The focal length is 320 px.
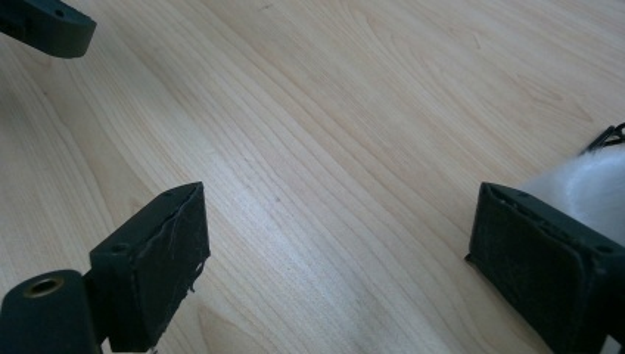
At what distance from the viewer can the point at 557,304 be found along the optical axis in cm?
6.4

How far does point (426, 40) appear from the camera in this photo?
268mm

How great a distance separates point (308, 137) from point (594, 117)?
0.212m

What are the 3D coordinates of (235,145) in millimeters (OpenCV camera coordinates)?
(-49, -20, 203)

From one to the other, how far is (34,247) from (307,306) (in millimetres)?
143

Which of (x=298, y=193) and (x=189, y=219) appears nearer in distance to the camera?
(x=189, y=219)

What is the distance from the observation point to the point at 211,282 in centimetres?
16.0

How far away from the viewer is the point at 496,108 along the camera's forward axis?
0.233 m

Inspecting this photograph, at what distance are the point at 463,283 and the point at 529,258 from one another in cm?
10.7

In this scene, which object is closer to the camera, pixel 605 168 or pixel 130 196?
pixel 605 168

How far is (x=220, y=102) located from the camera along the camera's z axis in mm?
221

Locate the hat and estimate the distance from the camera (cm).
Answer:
[588,183], 12.0 cm

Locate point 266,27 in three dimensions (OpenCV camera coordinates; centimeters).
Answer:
(-3.8, -12.4, 26.6)

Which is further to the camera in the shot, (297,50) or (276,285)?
(297,50)

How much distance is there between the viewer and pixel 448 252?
0.175 metres

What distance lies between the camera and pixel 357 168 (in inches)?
7.84

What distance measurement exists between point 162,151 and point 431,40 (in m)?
0.228

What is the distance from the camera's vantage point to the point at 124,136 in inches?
7.94
